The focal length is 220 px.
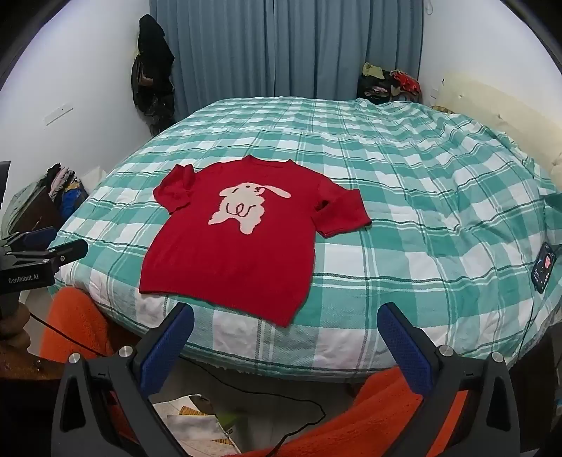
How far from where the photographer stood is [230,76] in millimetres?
1904

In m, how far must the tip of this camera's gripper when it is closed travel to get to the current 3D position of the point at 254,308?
0.208

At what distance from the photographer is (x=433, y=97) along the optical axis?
1353 millimetres

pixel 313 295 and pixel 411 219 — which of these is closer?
pixel 313 295

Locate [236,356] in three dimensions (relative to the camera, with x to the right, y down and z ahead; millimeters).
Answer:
(-80, 192, 318)

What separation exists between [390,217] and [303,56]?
224.6 centimetres

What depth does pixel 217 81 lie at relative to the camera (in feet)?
6.402

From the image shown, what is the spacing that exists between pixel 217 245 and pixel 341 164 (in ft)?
1.590

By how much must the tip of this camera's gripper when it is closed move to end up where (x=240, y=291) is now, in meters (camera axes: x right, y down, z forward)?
(-0.071, 0.044, 0.208)

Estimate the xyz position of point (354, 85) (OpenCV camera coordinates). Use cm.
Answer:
(72.9, -162.2, 174.2)

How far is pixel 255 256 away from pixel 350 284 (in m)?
0.171

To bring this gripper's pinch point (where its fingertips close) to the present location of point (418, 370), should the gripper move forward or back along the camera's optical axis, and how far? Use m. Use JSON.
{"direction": "back", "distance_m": 0.063}

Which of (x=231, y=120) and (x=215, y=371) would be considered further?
(x=231, y=120)

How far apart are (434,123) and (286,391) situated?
1.377 m

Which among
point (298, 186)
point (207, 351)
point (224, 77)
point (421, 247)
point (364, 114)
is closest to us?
point (207, 351)

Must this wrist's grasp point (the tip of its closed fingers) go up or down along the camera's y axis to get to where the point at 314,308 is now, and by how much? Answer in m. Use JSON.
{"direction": "down", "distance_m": 0.068}

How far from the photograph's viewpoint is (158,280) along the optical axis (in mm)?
341

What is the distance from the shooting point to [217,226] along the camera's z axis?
435 mm

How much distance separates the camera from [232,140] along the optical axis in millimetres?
789

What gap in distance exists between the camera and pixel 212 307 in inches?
12.74

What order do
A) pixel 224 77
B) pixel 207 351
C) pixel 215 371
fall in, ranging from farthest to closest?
1. pixel 224 77
2. pixel 215 371
3. pixel 207 351

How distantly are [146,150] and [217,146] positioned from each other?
1.347 feet

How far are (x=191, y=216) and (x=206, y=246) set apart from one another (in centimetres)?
11.5

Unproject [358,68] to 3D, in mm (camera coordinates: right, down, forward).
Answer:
(766, -1785, 1618)

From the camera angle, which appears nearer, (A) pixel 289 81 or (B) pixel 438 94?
(B) pixel 438 94

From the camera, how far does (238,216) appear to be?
18.22 inches

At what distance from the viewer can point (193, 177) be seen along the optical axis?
0.570m
